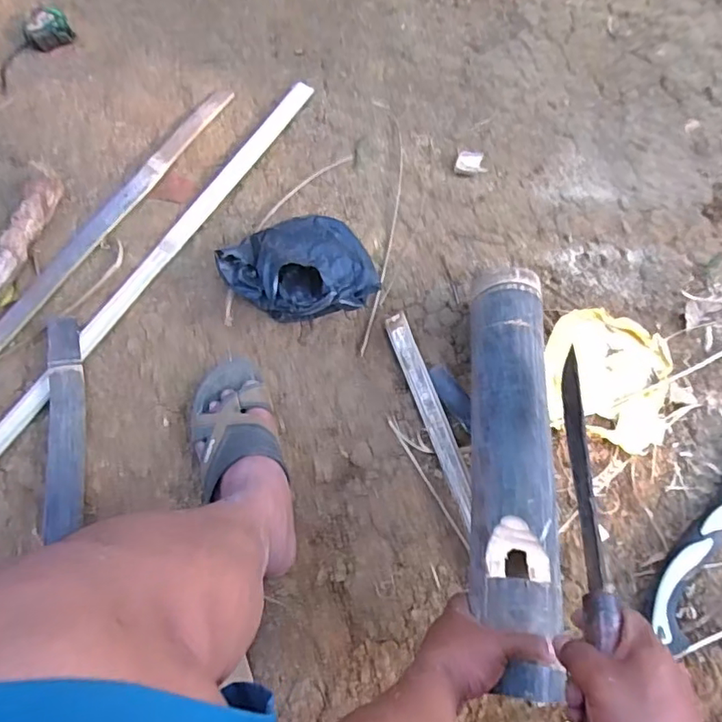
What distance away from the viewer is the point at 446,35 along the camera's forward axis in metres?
0.98

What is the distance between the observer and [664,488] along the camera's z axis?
0.67 m

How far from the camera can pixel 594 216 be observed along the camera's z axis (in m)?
0.82

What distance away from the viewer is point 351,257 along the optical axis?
2.340ft

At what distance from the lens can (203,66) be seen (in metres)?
0.96

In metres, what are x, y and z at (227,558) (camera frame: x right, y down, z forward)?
(-0.097, 0.144, 0.398)

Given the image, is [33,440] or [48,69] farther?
[48,69]

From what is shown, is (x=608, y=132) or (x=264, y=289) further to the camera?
(x=608, y=132)

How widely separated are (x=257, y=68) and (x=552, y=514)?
0.87 meters

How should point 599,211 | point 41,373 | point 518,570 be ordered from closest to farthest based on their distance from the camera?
point 518,570
point 41,373
point 599,211

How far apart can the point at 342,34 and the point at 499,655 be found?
0.98 m

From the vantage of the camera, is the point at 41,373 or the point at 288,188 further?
the point at 288,188

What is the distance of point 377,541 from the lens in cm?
67.6

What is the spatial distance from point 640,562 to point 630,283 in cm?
38.0

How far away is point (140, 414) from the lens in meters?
0.74

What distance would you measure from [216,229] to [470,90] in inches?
19.11

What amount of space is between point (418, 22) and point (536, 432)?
80.0cm

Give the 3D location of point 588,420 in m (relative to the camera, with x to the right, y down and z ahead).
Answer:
(0.293, 0.077, 0.706)

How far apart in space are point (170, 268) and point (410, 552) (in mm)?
521

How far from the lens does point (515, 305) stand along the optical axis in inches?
26.15

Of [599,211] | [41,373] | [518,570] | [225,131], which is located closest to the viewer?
[518,570]

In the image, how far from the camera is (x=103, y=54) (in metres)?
0.97

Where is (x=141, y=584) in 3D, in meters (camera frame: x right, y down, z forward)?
(-0.120, 0.122, 0.300)
